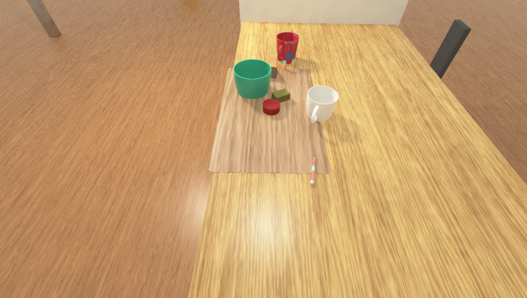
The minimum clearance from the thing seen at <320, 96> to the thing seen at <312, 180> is 105 millimetres.
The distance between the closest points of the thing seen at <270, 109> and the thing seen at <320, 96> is 83 millimetres.
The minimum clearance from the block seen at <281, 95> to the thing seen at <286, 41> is 180 millimetres.
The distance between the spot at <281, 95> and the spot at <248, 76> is 173 millimetres.
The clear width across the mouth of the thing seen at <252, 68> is 123 millimetres.
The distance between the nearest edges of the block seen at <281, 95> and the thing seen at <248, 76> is 22 millimetres.
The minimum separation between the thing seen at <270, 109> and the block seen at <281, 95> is 7 millimetres.
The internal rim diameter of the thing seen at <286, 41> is 83 millimetres.
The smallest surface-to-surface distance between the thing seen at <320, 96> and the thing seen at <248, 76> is 144 millimetres.
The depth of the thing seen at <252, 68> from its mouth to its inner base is 77 millimetres.
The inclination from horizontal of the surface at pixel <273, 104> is 0 deg.
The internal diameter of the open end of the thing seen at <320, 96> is 90 millimetres.
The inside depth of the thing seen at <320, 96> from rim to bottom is 69 millimetres.
